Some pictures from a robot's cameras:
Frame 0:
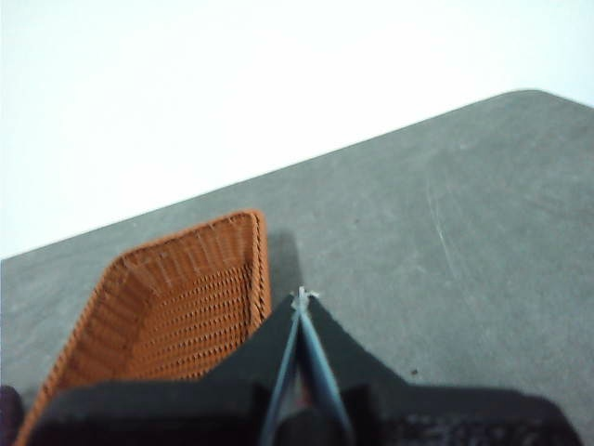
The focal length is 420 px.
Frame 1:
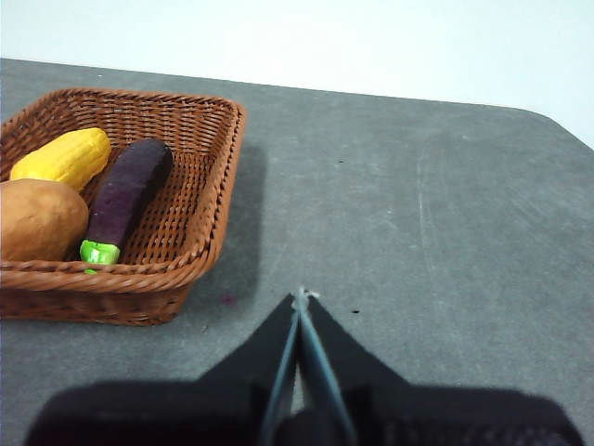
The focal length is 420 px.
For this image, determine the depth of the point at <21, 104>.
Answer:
53.0 cm
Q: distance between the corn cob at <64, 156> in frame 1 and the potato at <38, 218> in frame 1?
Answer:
10.1 cm
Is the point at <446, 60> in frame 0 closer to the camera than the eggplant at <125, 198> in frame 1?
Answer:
no
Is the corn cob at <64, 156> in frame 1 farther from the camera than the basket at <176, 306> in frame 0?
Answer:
no
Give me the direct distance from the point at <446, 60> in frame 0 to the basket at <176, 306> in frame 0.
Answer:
57.2 cm
